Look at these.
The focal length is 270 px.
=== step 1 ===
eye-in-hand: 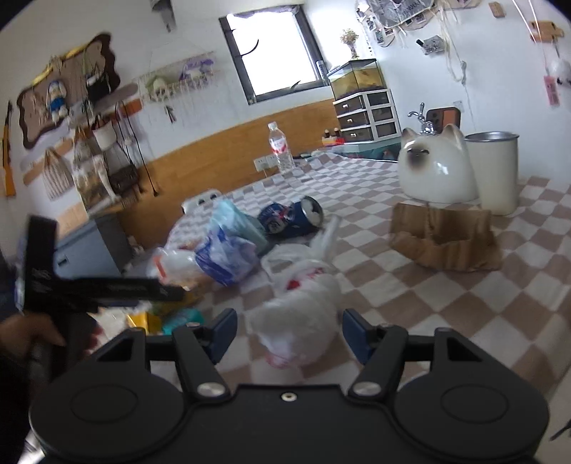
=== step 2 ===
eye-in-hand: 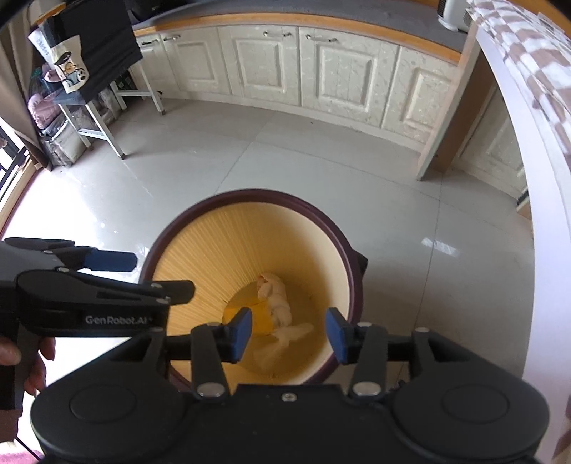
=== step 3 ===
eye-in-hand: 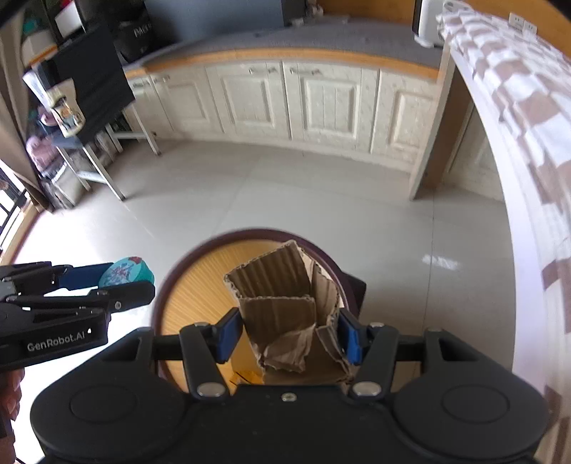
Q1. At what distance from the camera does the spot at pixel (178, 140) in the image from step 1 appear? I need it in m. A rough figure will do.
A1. I'd estimate 1.5 metres.

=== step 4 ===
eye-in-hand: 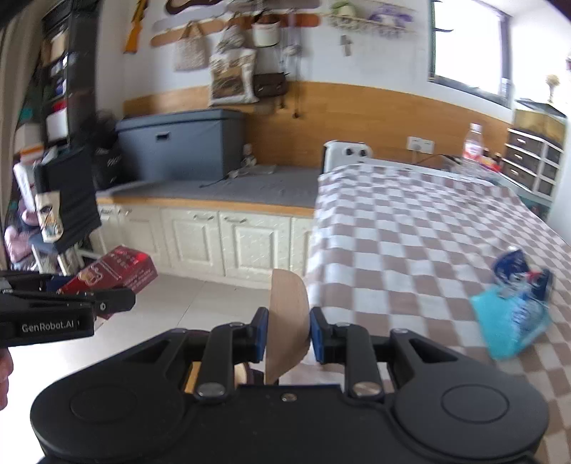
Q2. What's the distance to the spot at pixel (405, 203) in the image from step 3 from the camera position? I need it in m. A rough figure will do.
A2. The spot at pixel (405, 203) in the image from step 3 sits about 1.0 metres away.

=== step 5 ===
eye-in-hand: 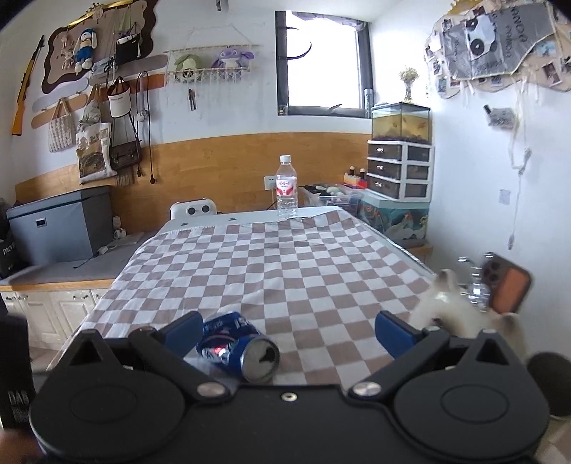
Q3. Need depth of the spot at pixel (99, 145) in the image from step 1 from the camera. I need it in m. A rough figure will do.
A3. Depth: 1.3 metres.

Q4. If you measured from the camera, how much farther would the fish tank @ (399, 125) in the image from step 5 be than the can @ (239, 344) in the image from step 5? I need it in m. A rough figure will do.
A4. It's 0.8 metres farther away.

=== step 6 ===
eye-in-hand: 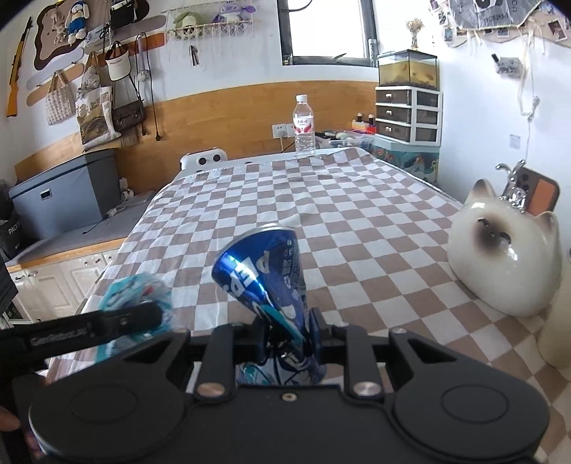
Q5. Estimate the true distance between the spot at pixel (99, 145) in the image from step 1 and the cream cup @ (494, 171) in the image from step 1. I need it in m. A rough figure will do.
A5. 2.0 metres

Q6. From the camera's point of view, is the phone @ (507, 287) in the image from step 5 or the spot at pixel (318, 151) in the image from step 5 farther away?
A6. The more distant is the spot at pixel (318, 151) in the image from step 5.

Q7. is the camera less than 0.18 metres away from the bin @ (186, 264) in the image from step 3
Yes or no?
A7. no

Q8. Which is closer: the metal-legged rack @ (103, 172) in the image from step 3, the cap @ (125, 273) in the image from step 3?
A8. The cap is nearer.

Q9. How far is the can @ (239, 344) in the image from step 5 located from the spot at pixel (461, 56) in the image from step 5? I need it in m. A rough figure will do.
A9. Around 1.3 metres.

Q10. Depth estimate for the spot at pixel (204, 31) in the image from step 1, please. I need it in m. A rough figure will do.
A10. Maybe 1.3 metres.

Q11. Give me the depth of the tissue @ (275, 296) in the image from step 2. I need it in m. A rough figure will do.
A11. Looks like 0.5 metres.

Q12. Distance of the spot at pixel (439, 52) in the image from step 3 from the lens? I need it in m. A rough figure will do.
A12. Maybe 0.6 metres.

